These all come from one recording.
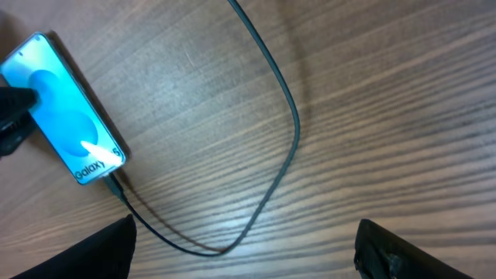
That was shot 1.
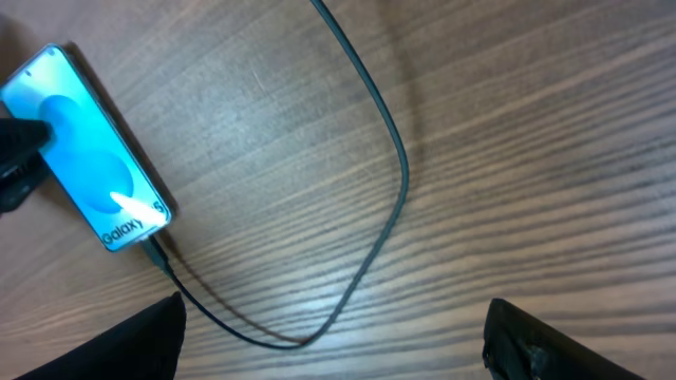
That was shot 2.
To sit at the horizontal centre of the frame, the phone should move right.
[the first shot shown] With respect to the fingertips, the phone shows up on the left side of the frame.
